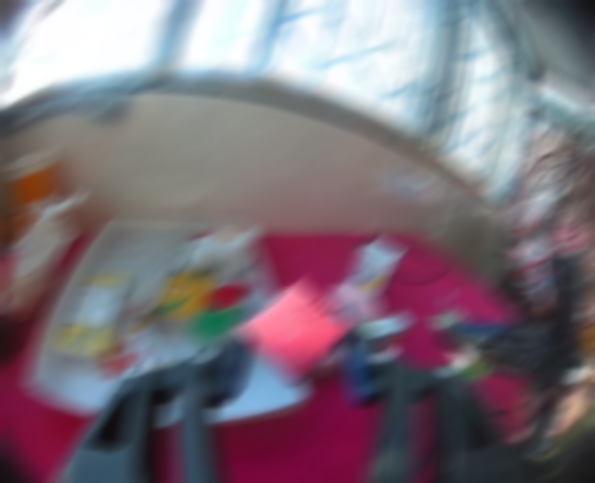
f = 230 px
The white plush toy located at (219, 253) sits 29.1 cm from the camera.
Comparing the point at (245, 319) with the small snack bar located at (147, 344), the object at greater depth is the small snack bar located at (147, 344).
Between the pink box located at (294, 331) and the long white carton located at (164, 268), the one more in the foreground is the pink box.
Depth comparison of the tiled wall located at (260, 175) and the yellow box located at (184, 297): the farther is the tiled wall.
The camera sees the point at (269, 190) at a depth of 41.5 cm.
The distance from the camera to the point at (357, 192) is 50.9 cm.
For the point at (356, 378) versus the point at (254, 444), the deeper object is the point at (254, 444).
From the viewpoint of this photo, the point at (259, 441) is 14.3 cm away.
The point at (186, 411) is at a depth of 4.9 cm.
